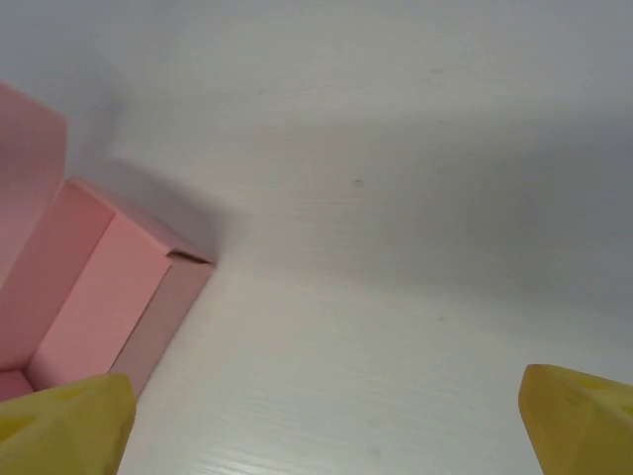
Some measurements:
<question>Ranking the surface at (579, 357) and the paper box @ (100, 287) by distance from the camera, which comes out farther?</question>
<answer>The paper box @ (100, 287)</answer>
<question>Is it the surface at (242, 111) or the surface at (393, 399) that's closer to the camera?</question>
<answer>The surface at (393, 399)</answer>
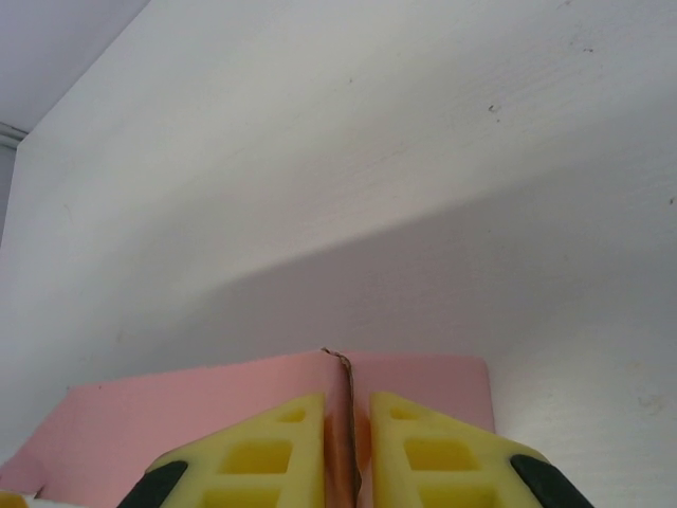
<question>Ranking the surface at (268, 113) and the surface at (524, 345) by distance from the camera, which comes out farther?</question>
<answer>The surface at (268, 113)</answer>
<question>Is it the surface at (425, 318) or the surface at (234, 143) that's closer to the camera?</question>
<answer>The surface at (425, 318)</answer>
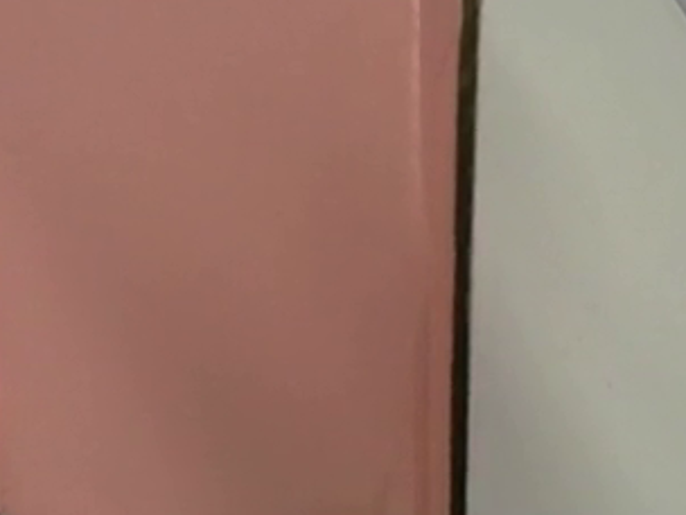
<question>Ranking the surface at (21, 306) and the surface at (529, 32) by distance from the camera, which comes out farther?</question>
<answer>The surface at (529, 32)</answer>
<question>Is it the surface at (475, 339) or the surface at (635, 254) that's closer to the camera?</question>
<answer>The surface at (475, 339)</answer>
